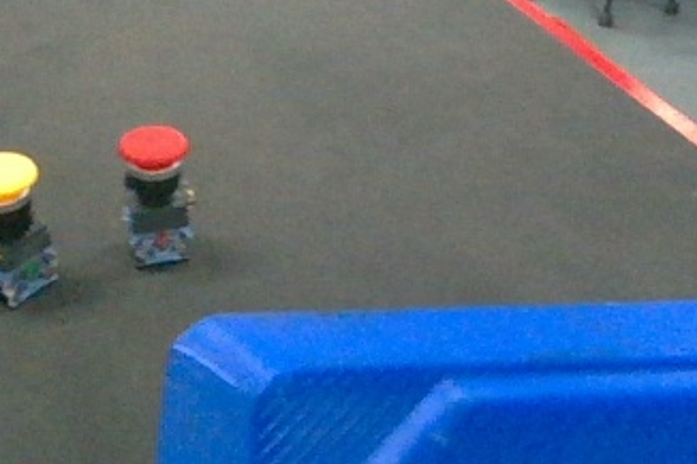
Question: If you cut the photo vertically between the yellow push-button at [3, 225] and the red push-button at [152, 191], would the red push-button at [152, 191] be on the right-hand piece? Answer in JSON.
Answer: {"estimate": "yes"}

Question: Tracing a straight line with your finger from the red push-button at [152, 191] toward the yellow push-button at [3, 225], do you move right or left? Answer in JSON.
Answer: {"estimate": "left"}

